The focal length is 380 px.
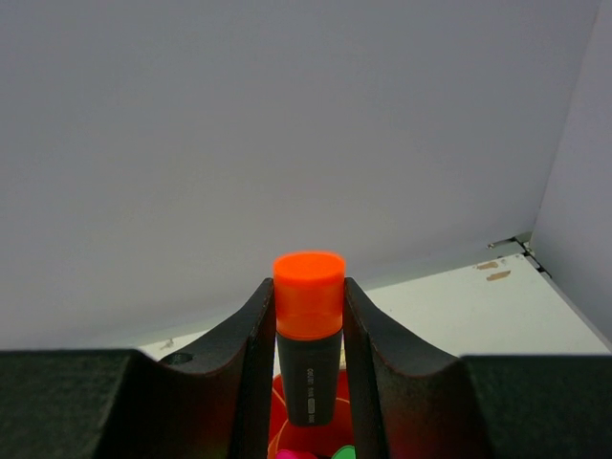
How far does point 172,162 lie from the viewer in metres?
0.347

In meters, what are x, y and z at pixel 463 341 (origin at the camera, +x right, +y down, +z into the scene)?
(0.156, 0.111, 0.389)

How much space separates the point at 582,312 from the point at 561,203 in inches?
4.99

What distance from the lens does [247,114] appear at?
1.090ft

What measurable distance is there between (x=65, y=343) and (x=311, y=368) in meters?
0.453

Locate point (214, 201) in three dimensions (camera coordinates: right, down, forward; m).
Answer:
(-0.100, -0.034, 0.381)

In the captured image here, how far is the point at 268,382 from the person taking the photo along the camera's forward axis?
0.109 metres

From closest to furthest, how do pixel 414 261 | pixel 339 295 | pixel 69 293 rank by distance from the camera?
1. pixel 339 295
2. pixel 69 293
3. pixel 414 261

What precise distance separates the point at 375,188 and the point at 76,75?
0.951 feet

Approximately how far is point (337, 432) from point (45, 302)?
37.5 cm

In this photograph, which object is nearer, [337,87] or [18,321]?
[337,87]

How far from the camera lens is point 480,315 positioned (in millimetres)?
411

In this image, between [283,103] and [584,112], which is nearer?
[283,103]

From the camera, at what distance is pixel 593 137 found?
370 millimetres

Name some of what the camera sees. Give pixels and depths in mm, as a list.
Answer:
- highlighter (308,345): 139 mm

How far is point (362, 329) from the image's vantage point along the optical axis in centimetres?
9.4

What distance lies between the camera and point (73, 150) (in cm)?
32.2

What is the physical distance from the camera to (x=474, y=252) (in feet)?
1.636
